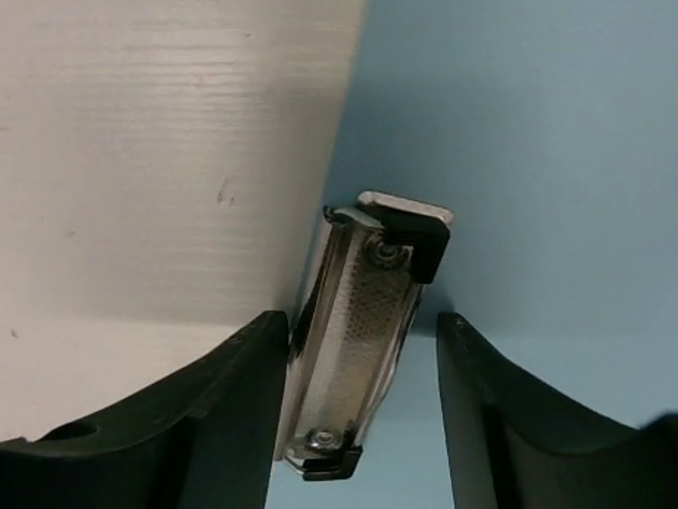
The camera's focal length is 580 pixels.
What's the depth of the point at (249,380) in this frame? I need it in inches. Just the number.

4.3

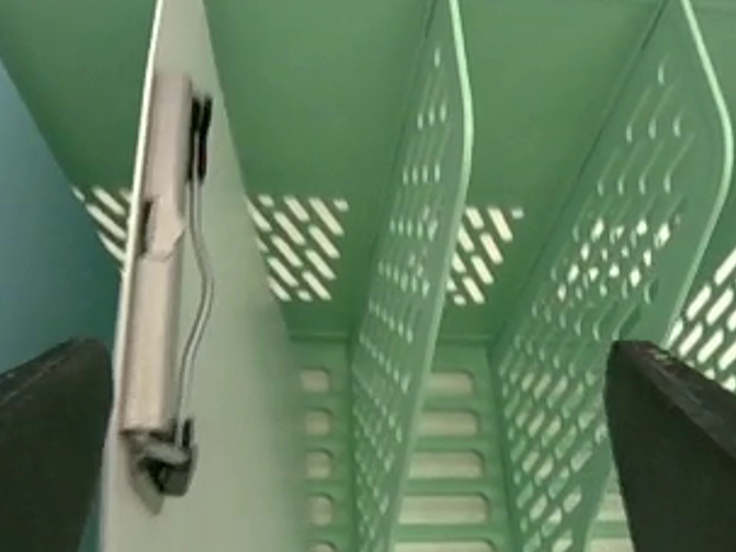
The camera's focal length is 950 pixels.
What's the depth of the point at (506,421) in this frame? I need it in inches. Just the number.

19.5

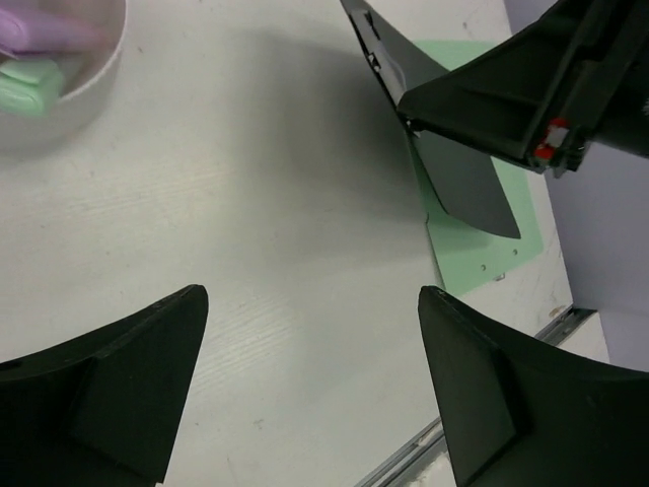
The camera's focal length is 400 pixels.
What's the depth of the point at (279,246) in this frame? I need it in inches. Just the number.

14.4

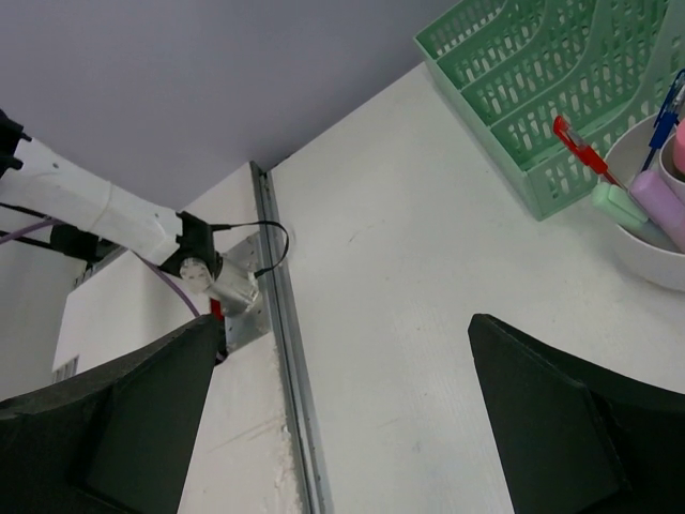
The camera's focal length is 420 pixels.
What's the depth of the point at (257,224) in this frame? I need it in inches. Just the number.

29.2

